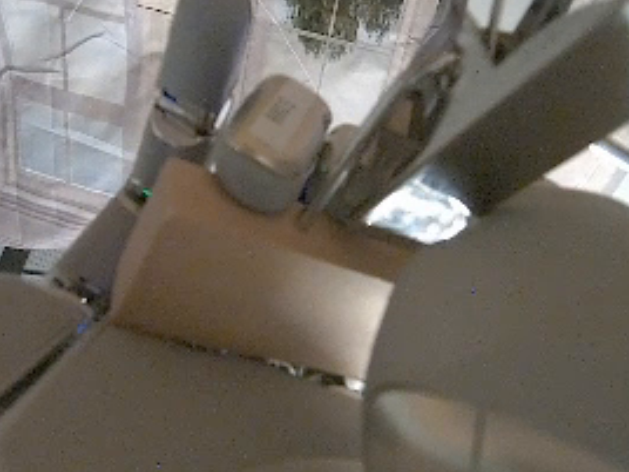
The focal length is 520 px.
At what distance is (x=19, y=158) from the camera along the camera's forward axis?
79.5cm

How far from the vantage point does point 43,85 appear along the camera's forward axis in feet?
2.408

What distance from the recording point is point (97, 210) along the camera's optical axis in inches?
32.08

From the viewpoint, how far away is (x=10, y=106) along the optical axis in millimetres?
760

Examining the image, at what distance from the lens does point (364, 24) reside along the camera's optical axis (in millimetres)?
646

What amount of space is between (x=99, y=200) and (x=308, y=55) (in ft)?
1.292

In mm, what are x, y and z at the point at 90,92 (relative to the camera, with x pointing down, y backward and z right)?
(-190, -729, -323)

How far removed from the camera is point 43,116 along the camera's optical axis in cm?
75.5

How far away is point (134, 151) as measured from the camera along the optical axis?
75.6 centimetres

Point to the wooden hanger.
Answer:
(226,280)

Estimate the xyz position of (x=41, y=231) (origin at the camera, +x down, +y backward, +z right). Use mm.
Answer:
(-8, -852, -464)

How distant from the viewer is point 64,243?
2.806 feet
